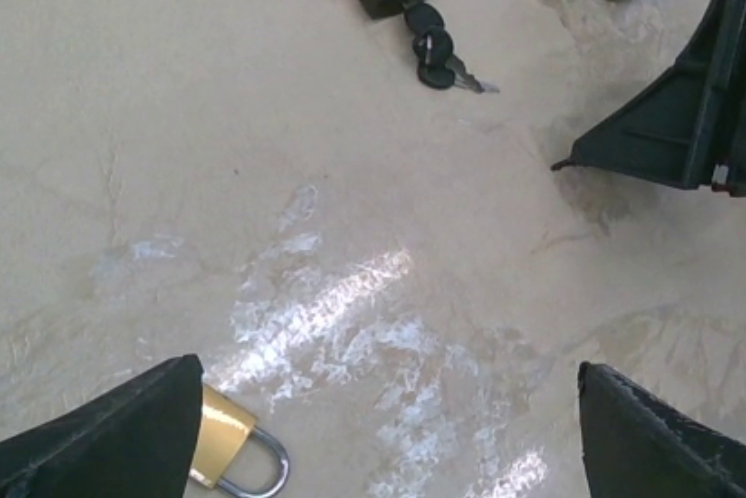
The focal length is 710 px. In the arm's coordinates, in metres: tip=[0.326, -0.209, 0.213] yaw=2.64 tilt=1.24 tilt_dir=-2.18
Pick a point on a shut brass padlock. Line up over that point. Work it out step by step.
Shut brass padlock: pixel (230, 446)
Where the gripper would land: (269, 468)
Error right in the picture ~ -0.019 m
Error up in the picture ~ 0.008 m
Picture right, in the arm's axes = (cos(yaw), sin(yaw)) = (cos(2.64), sin(2.64)) = (-0.877, 0.481)
Picture up, in the arm's axes = (-sin(yaw), cos(yaw)) = (-0.481, -0.877)
Move = error right * picture right + error up * picture up = -0.019 * (-0.877, 0.481) + 0.008 * (-0.481, -0.877) = (0.013, -0.016) m
Goal = tip + move = (0.326, -0.209) + (0.013, -0.016) = (0.339, -0.225) m
Distance to move = sqrt(0.013**2 + (-0.016)**2) = 0.021 m
Lined up to begin with (within 0.02 m)? 0.021 >= 0.02, so no
